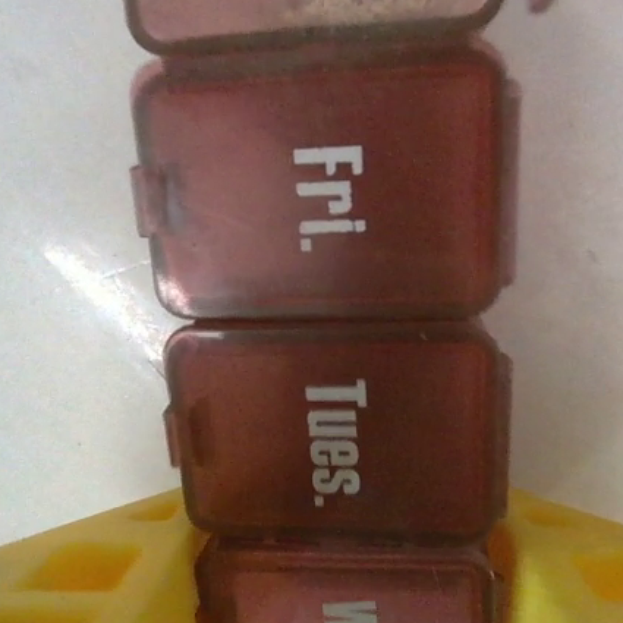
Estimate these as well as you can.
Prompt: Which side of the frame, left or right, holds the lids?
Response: Left

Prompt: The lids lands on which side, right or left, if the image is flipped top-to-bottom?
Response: Left

